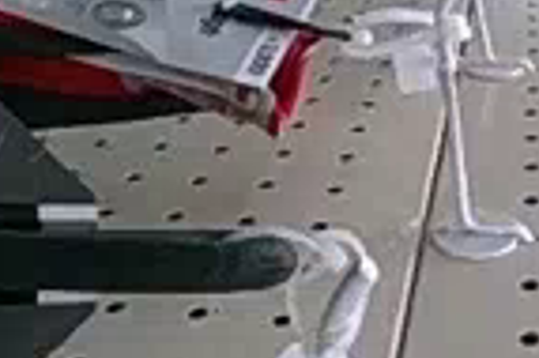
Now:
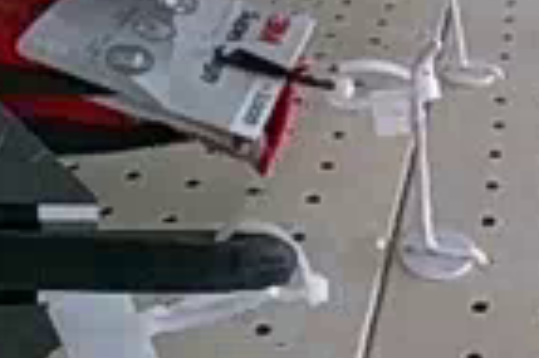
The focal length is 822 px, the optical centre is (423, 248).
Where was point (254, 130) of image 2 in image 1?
[261, 80]
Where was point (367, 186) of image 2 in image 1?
[394, 174]
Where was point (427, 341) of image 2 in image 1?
[473, 322]
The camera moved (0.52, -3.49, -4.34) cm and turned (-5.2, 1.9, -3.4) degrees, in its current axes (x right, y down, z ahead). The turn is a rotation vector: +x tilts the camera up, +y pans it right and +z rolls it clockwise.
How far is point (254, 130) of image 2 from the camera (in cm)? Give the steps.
In image 1: (261, 80)
Lens distortion: small
Corrected for the turn = (261, 80) rotated by (5.2, -1.9, 3.4) degrees = (241, -11)
Shift in y = -11 − 130 = -141 px
Pixels from centre = -11 − 248 = -259 px
Depth = (focal length × move down − pixels from centre × move ahead) / shift = (822 × (-3.49) − (-259) × (-4.34)) / (-141) = (-2868.78 − 1124.06) / (-141) = -3992.84 / (-141) = 28.3 cm
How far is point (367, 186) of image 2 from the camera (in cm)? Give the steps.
In image 1: (394, 174)
Lens distortion: small
Corrected for the turn = (394, 174) rotated by (5.2, -1.9, 3.4) degrees = (373, 95)
Shift in y = 95 − 186 = -91 px
Pixels from centre = 95 − 248 = -153 px
Depth = (focal length × move down − pixels from centre × move ahead) / shift = (822 × (-3.49) − (-153) × (-4.34)) / (-91) = (-2868.78 − 664.02) / (-91) = -3532.8 / (-91) = 38.8 cm
